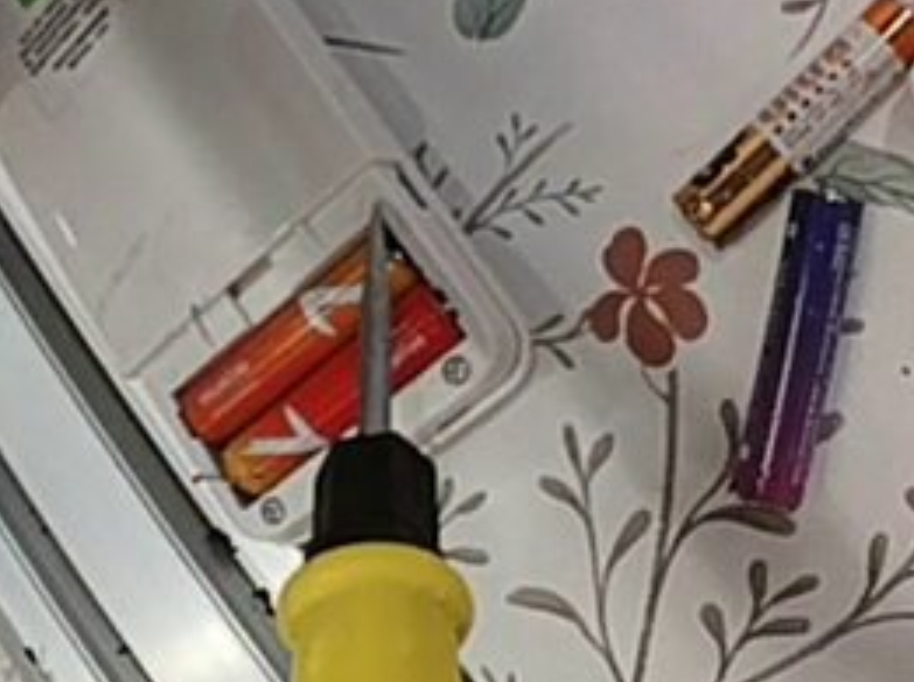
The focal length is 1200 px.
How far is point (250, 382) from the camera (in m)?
0.176
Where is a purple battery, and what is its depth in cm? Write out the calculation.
Location: (831, 267)
Opposite edges: (781, 509), (843, 200)
Span in pixels = √((843 - 781)² + (509 - 200)²) = 315 px
Physical span ≈ 4.2 cm
Distance = focal length × physical span / span in pixels = 1200 × 4.2 / 315 = 16.0 cm
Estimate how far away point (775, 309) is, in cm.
15.6
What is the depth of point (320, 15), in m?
0.191
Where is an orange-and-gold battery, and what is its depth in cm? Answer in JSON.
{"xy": [845, 82], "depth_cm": 15.1}
